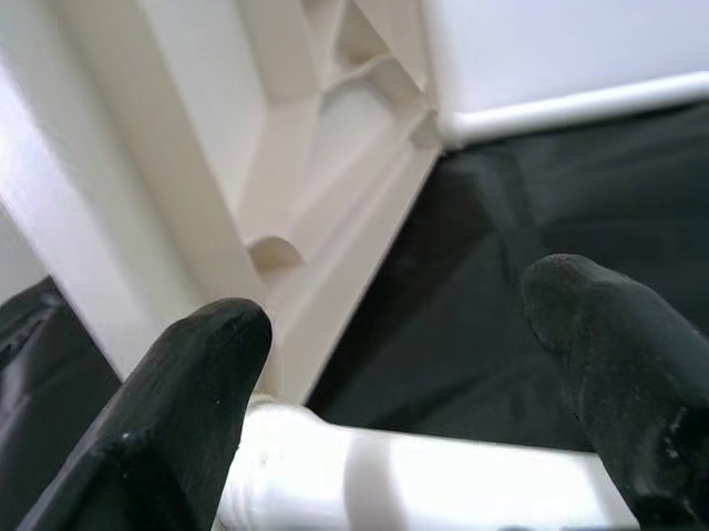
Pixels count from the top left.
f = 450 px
How much further from the camera does pixel <455, 266> appear to be than pixel <69, 102>?
Options: 91.7 cm | 45.2 cm | 10.9 cm | 22.2 cm
22.2 cm
Next: pixel <238, 316> or pixel <443, 412>, which is closer to the camera?
Options: pixel <443, 412> | pixel <238, 316>
pixel <238, 316>
I want to know how far pixel <270, 93> is from the camera.
Options: 13.4 cm | 25.4 cm
25.4 cm
Can you tell me whether pixel <453, 81> or pixel <108, 178> is closer to the camera?
Options: pixel <453, 81> | pixel <108, 178>
pixel <108, 178>
For the log: distance between pixel <270, 93> and pixel <238, 316>?
Options: 20.0 cm | 69.0 cm | 45.7 cm | 30.2 cm
20.0 cm
how far is pixel <443, 412> from pixel <453, 81> in real life
Options: 63.7 cm | 43.5 cm
43.5 cm
